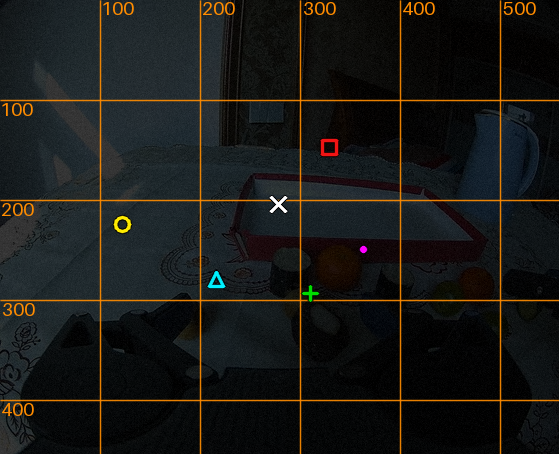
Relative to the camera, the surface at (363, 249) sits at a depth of 25 cm.
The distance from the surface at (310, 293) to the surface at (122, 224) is 26 cm.
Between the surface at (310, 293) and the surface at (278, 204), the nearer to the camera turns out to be the surface at (310, 293).
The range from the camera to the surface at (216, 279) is 23 cm.
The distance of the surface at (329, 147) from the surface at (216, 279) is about 124 cm.
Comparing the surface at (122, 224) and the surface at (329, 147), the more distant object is the surface at (329, 147).
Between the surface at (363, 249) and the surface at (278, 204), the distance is 17 cm.
